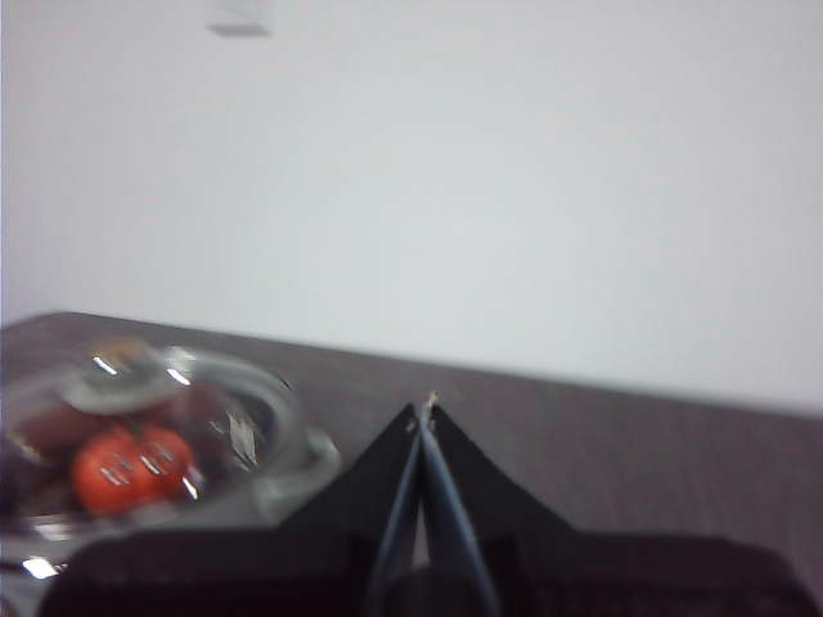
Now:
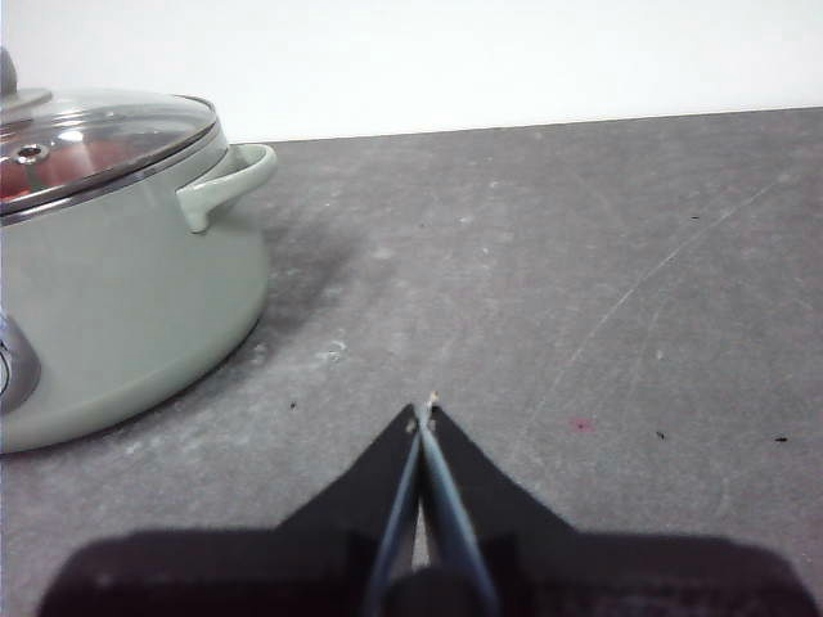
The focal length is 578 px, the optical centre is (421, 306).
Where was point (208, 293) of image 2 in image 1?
hidden
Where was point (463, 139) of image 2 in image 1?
[485, 380]
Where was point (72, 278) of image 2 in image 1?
hidden
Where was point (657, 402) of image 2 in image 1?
out of view
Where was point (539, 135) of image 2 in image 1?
[552, 390]
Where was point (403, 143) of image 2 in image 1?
[432, 372]
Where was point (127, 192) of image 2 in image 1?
[224, 500]
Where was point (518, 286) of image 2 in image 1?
hidden
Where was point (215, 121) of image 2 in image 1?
[294, 415]
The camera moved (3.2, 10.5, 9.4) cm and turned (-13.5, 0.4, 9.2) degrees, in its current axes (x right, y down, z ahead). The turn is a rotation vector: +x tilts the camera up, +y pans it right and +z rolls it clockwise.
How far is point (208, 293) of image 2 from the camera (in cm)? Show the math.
In image 1: hidden, so can't triangulate
Depth ≈ 32.7 cm
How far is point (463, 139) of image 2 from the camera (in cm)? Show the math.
In image 1: (485, 380)
Lens distortion: small
Corrected for the turn = (485, 380) rotated by (13.5, -0.4, -9.2) degrees = (481, 233)
Shift in y = 233 − 139 = 94 px
Pixels from centre = 233 − 306 = -73 px
Depth = (focal length × move down − pixels from centre × move ahead) ÷ shift = (578 × 10.5 − (-73) × 9.4) ÷ 94 = (6069 − (-686.2)) ÷ 94 = 6755.2 ÷ 94 = 71.9 cm
